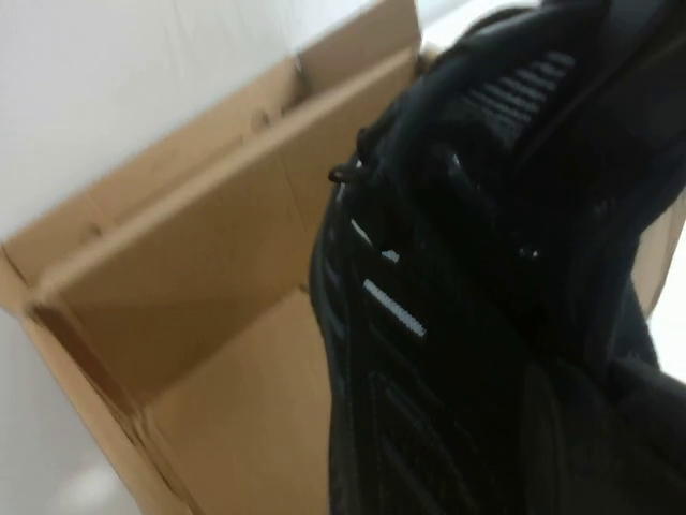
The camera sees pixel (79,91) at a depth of 52.9 cm.
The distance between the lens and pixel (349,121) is 44.6 cm.
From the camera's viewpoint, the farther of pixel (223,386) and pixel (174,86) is pixel (174,86).
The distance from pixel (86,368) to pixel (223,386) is 9.2 cm.
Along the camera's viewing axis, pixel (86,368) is 40.5 cm out.
